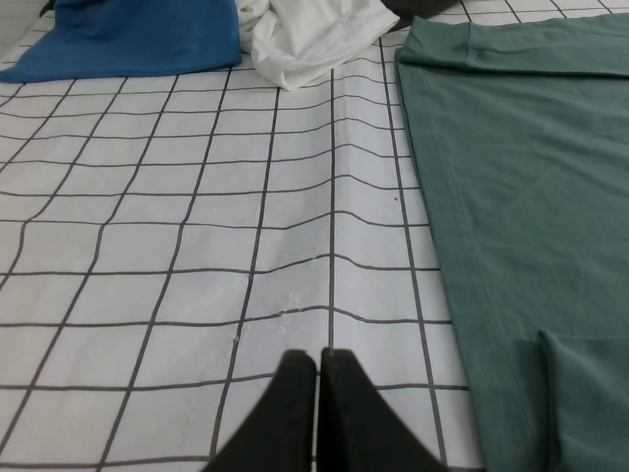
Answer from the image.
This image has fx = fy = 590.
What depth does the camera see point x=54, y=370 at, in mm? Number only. 282
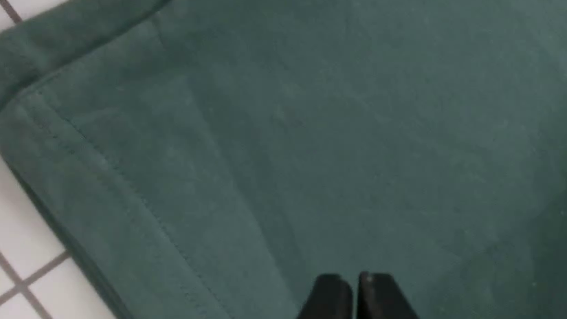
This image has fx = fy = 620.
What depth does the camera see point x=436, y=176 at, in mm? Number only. 198
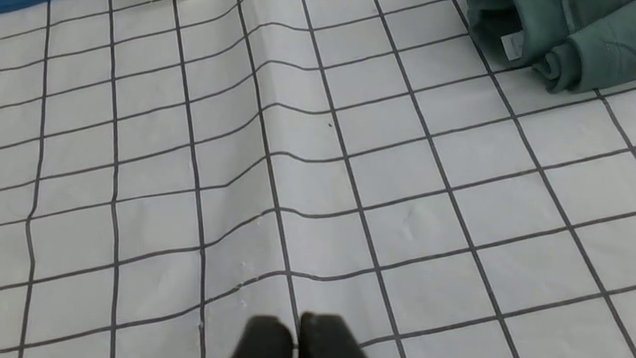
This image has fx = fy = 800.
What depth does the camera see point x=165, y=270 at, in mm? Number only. 419
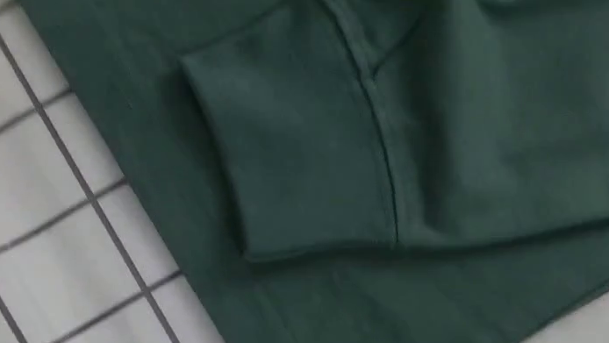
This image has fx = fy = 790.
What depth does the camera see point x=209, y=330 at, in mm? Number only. 289
